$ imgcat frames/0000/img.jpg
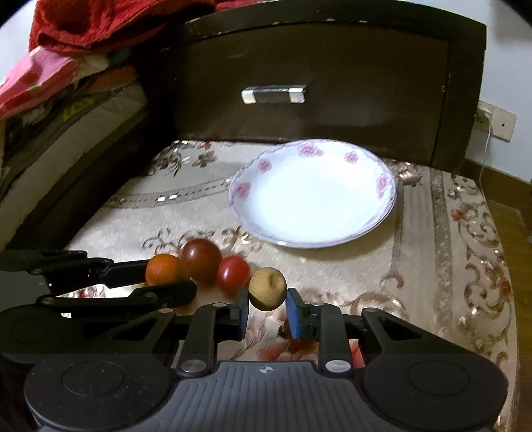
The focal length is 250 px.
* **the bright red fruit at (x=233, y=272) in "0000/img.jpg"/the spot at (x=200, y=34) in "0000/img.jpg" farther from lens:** the spot at (x=200, y=34) in "0000/img.jpg"
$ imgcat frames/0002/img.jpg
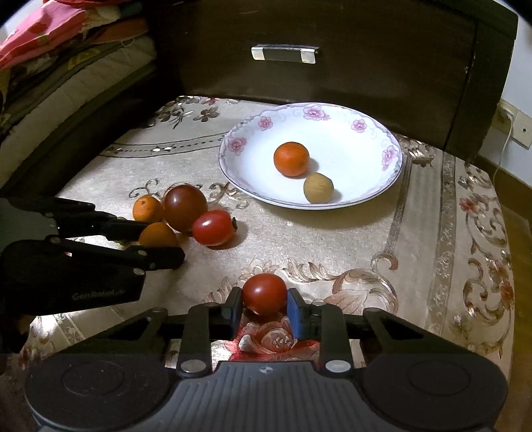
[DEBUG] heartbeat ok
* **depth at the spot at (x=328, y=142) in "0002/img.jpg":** 10.5 in
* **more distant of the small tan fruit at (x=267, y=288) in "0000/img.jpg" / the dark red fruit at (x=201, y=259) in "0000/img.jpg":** the dark red fruit
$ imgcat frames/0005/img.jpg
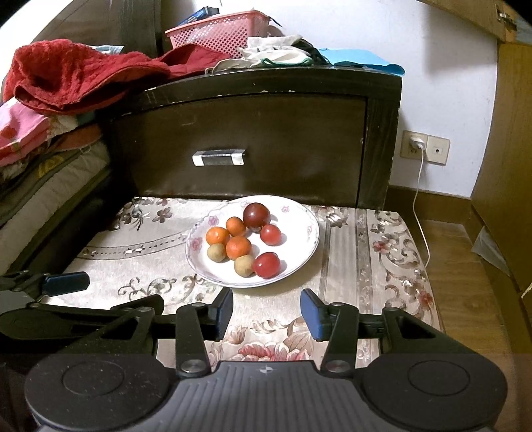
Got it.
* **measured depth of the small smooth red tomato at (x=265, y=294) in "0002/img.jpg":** 5.5 in
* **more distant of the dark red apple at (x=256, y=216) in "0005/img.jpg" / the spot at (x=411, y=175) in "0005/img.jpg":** the spot at (x=411, y=175) in "0005/img.jpg"
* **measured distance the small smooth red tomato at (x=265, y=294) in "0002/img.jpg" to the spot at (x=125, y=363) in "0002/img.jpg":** 3.8 in
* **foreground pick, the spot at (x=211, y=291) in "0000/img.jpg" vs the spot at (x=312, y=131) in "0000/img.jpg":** the spot at (x=211, y=291) in "0000/img.jpg"
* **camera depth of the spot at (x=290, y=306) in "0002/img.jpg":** 5.0 in
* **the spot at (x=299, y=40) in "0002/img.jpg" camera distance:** 9.4 in
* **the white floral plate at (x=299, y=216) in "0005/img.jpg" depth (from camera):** 14.2 in
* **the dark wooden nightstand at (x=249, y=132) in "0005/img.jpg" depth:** 13.9 in
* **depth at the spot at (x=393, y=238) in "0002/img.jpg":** 7.5 in
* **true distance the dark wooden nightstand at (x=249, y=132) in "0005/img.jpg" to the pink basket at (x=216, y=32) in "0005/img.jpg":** 13.3 in
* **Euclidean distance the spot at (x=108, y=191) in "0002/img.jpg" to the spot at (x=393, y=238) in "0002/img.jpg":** 13.1 in
